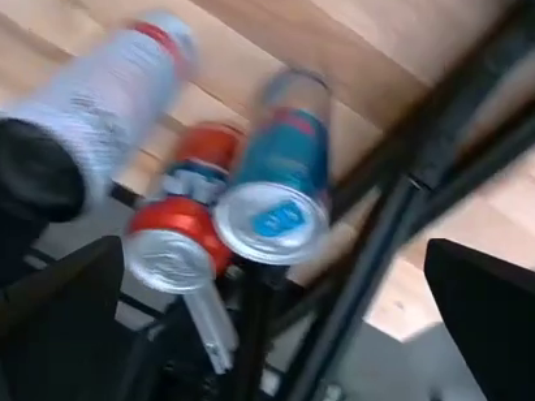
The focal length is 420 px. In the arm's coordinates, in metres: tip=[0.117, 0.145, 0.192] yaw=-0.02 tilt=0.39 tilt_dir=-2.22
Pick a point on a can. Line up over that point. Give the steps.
Can: pixel (272, 207)
Spot straight below the gripper: (339, 13)
Offset right in the picture: about -0.015 m
Offset up in the picture: about -0.051 m
Picture right, in the arm's axes = (cos(yaw), sin(yaw)) = (cos(-0.02), sin(-0.02)) = (1.000, -0.020)
Picture up, in the arm's axes = (-sin(yaw), cos(yaw)) = (0.020, 1.000)
Move = offset right * picture right + offset up * picture up = -0.015 * (1.000, -0.020) + (-0.051) * (0.020, 1.000) = (-0.016, -0.051) m
Target = tip + move = (0.117, 0.145) + (-0.016, -0.051) = (0.101, 0.094) m
Length of the move = sqrt((-0.016)^2 + (-0.051)^2) = 0.053 m
Lined up to begin with (within 0.02 m)? 0.053 >= 0.02, so no
